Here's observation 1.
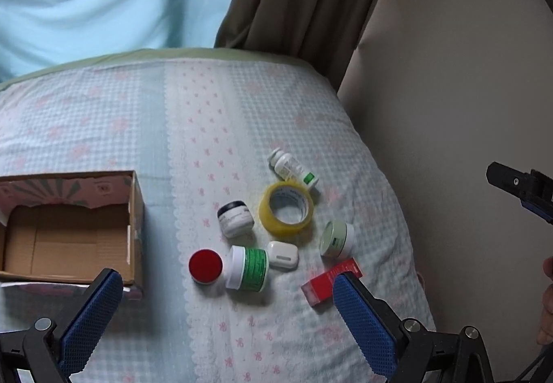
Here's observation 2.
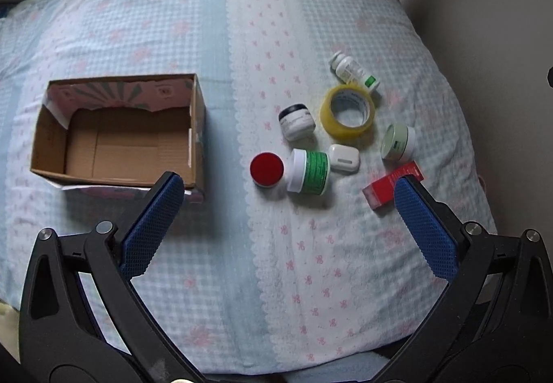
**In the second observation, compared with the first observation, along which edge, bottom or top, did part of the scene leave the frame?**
top

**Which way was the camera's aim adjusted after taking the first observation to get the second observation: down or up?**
down

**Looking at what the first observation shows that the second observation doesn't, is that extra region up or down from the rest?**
up

